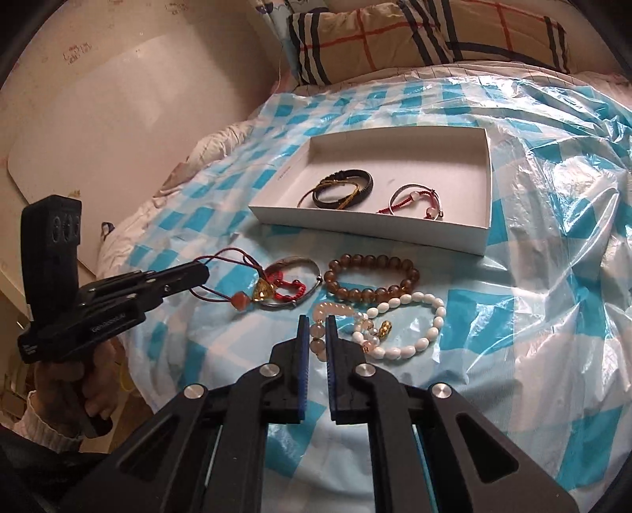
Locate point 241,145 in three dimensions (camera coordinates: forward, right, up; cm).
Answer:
(72.0, -25.5, 40.2)

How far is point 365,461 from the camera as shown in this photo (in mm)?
100

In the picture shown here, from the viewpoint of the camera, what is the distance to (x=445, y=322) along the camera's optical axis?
0.15 meters

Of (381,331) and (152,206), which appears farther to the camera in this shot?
(152,206)

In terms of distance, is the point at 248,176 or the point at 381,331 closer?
the point at 381,331

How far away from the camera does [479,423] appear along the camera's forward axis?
4.4 centimetres

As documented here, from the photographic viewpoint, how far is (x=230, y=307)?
22.4 centimetres

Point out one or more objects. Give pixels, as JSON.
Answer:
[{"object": "white oval-bead bracelet", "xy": [418, 327]}, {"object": "dark red cord necklace", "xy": [221, 272]}, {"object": "pale pink translucent bead bracelet", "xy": [322, 327]}]

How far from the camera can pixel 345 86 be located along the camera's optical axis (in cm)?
73.3

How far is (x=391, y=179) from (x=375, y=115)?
285 mm

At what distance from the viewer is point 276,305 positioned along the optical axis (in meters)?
0.22

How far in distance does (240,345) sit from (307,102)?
82.7 centimetres

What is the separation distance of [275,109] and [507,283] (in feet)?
2.84

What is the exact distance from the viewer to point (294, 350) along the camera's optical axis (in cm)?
8.9

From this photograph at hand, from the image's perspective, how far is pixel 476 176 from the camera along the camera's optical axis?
227 millimetres

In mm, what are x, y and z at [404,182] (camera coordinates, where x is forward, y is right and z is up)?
(271, 106, 101)

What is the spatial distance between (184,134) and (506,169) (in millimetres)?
1028
